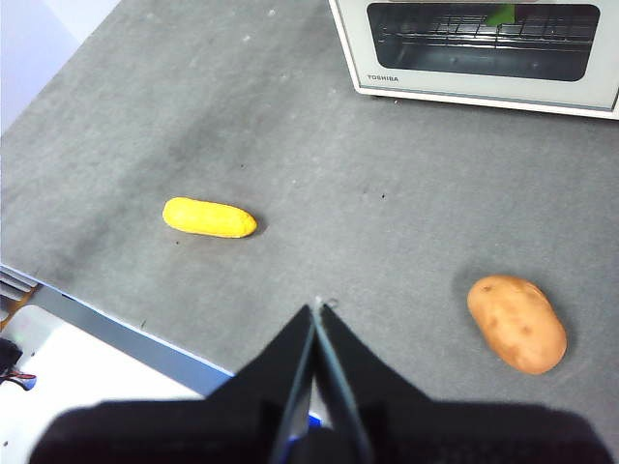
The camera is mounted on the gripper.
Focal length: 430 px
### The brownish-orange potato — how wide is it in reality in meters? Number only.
0.059

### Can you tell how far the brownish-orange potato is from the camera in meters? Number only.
0.360

